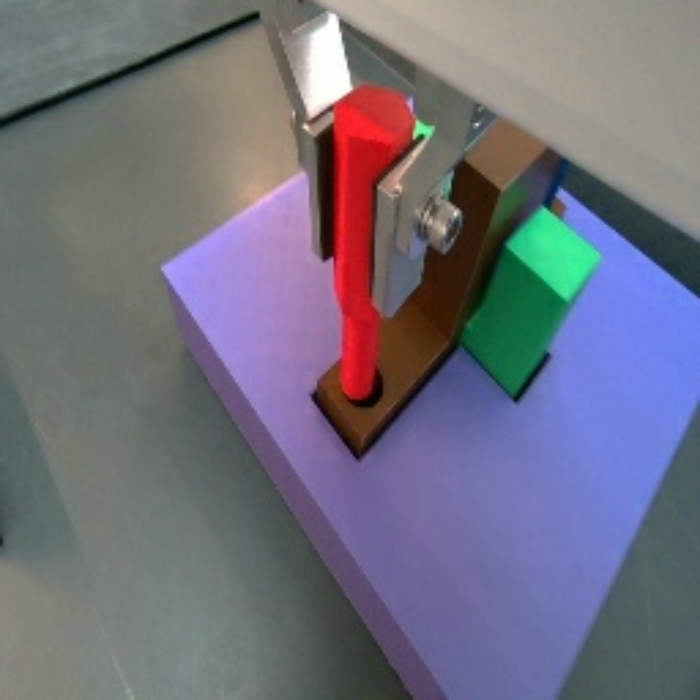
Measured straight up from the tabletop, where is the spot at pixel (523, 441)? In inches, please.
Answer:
It's 2.1 inches up.
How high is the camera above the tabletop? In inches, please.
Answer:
The camera is at 9.0 inches.
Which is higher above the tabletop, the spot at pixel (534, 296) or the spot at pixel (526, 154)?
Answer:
The spot at pixel (526, 154) is higher.
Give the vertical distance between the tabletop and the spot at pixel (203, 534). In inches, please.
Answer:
Its height is 0.0 inches.
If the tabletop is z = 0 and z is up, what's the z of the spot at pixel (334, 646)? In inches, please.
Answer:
Its height is 0.0 inches.
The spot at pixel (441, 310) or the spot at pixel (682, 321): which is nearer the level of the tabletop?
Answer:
It's the spot at pixel (682, 321).
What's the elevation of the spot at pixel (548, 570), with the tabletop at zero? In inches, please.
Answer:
Its height is 2.1 inches.
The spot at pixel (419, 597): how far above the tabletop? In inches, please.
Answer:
Its height is 2.1 inches.
